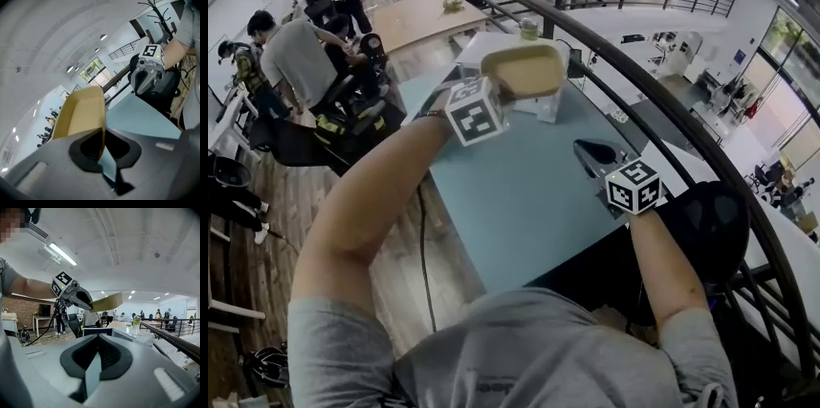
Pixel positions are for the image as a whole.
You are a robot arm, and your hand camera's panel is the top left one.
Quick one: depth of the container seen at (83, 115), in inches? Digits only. 6.7
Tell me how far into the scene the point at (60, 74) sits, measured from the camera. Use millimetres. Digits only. 4414
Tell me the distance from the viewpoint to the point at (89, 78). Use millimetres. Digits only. 6291
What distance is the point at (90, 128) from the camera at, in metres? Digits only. 0.144
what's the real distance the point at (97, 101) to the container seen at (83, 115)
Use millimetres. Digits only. 59
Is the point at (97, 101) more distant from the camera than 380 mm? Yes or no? No.
